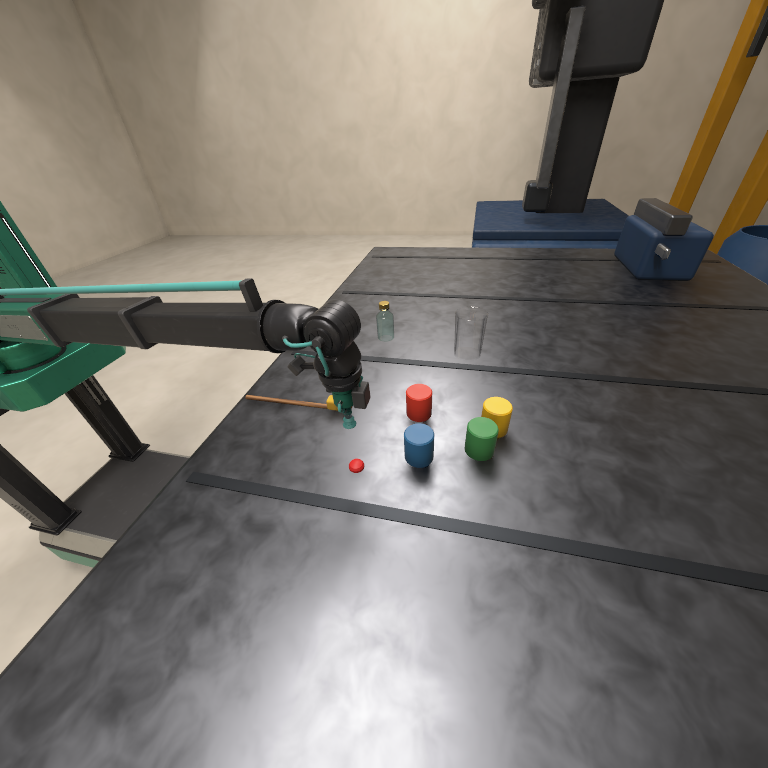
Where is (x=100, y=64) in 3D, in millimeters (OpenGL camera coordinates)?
(-4059, 4574, -4848)

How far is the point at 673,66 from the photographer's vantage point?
361.1 centimetres

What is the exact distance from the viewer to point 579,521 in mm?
570

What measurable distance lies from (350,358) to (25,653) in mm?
605

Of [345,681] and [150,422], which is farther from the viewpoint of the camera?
[150,422]

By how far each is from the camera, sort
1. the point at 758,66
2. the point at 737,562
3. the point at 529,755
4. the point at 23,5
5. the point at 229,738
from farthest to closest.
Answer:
1. the point at 23,5
2. the point at 758,66
3. the point at 737,562
4. the point at 229,738
5. the point at 529,755

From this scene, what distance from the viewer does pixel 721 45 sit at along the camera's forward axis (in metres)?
3.453

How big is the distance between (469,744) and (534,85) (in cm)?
365.0

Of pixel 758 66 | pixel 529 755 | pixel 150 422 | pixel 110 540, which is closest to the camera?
pixel 529 755

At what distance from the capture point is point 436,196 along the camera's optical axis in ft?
15.958

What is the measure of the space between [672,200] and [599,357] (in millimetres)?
4413

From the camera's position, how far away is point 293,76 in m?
4.417

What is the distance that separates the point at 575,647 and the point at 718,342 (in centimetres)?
99.9

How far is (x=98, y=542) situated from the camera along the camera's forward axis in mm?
1231

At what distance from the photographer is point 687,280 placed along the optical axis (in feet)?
4.283

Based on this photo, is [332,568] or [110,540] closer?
[332,568]

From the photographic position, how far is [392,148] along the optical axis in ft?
15.219

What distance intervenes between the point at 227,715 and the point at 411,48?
18.606 feet

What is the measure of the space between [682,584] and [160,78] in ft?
23.755

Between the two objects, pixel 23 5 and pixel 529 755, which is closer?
pixel 529 755

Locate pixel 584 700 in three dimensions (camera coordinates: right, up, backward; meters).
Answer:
(0.235, -0.371, -0.397)

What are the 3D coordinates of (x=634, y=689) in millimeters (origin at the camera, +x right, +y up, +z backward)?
(297, -363, -402)

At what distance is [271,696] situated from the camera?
0.416 m
